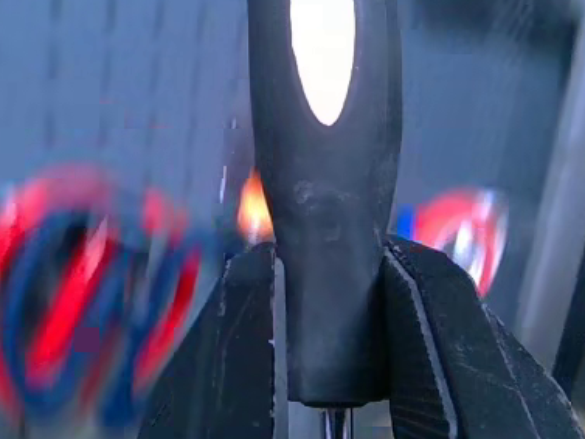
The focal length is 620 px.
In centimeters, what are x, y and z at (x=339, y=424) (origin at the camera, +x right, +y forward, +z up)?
(0.7, 9.8, -3.2)

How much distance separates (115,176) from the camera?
0.280 meters

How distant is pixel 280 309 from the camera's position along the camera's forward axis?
3.25 inches

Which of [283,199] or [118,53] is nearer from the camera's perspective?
[283,199]

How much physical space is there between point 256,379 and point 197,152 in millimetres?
260

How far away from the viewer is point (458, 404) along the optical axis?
0.064 metres

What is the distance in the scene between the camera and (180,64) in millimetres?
293

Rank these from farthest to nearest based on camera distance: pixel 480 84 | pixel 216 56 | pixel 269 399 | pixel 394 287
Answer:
1. pixel 480 84
2. pixel 216 56
3. pixel 394 287
4. pixel 269 399

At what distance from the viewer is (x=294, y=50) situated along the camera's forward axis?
0.093 m

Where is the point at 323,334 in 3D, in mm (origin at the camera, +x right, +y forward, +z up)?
(5, 92, -17)

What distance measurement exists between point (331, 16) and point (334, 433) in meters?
0.065

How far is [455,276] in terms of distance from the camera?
0.285 feet

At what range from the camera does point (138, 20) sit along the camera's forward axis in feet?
0.877

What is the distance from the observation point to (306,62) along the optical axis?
0.303ft

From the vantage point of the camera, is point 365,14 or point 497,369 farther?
point 365,14

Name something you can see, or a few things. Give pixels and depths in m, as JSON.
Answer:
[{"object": "screwdriver handle", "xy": [323, 140], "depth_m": 0.092}]

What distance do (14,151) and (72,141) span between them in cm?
2.6
